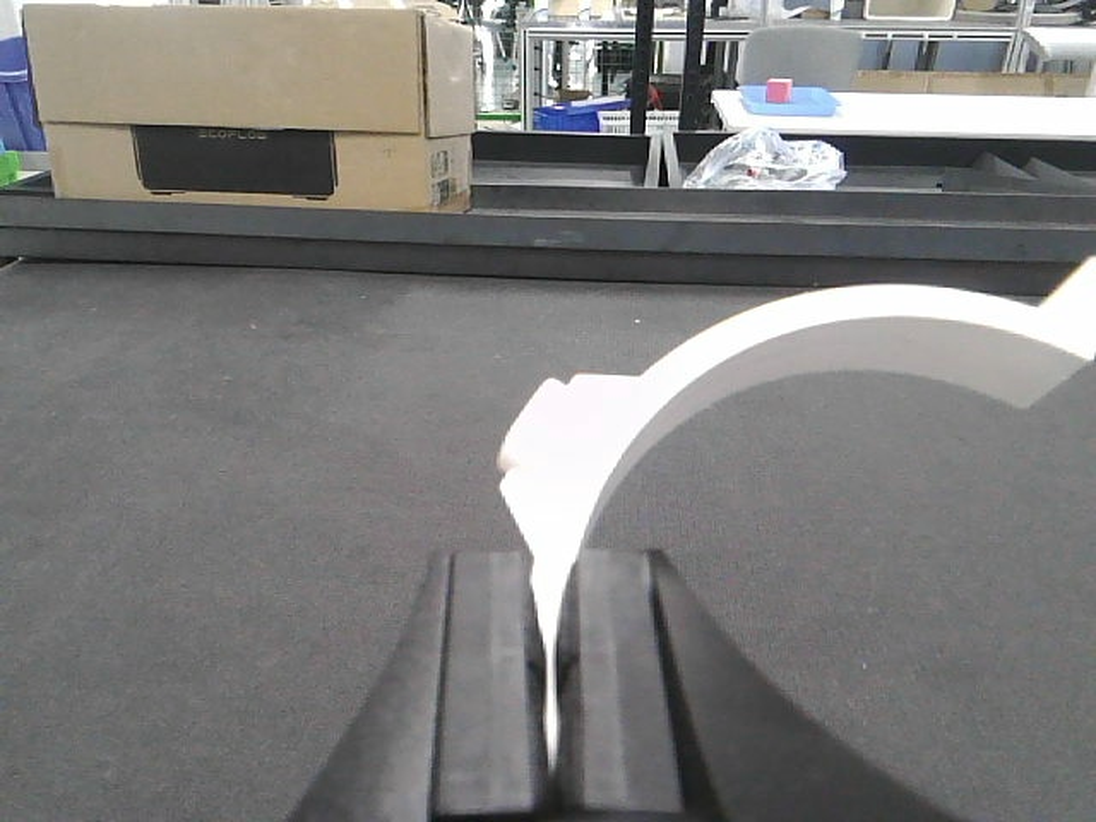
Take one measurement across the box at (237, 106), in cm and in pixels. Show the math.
True span ≈ 53.1 cm
Opposite edges: (38, 103), (473, 110)
Span in the image = √((473 - 38)² + (110 - 103)²) = 435 px
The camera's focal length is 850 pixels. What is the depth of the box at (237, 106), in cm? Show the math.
Depth = focal length · true span / span in the image = 850 · 53.1 / 435 = 103.8 cm
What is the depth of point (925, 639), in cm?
49.6
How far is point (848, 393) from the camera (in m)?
0.766
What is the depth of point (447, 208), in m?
1.121
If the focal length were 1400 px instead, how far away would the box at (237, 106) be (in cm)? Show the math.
Depth = focal length · true span / span in the image = 1400 · 53.1 / 435 = 170.9 cm
